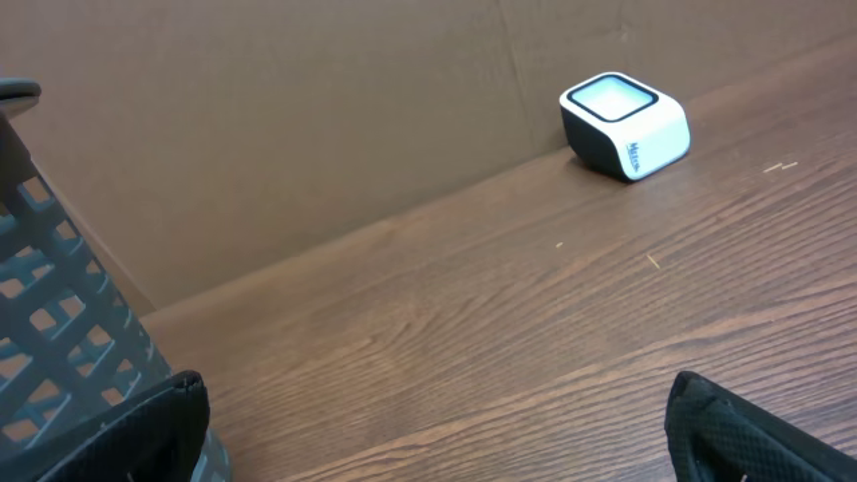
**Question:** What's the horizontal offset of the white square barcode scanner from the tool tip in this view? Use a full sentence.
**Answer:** In the left-right direction, the white square barcode scanner is displaced from the claw by 205 mm right.

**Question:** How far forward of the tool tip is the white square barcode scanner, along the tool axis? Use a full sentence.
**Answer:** The fingertips would draw level with the white square barcode scanner after a forward move of 400 mm.

